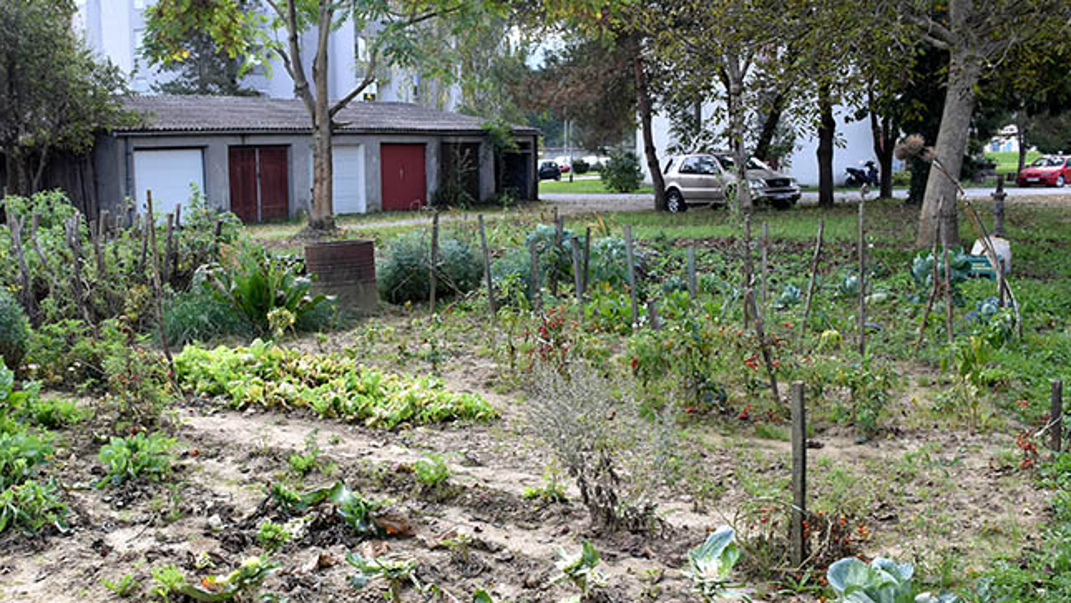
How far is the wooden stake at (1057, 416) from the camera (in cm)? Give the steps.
Edges: (1056, 379), (1056, 452)
Real span: about 36.9 cm
Apparent span = 452 - 379 = 73 px
Focal length: about 1050 px
Distance = focal length * real span / apparent span = 1050 * 36.9 / 73 = 530.8 cm
